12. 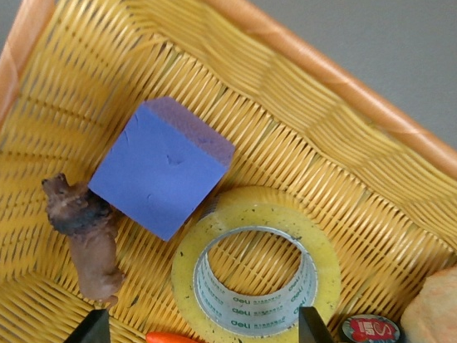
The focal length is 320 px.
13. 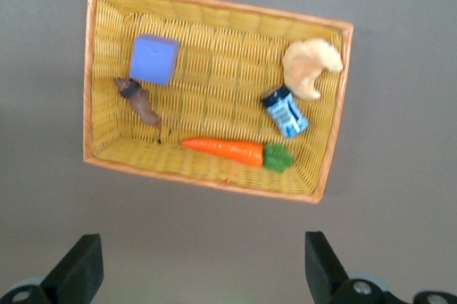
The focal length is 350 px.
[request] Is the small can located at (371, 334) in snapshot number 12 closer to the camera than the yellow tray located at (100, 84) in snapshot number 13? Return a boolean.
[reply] True
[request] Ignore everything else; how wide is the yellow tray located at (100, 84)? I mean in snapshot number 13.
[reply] Roughly 0.389m
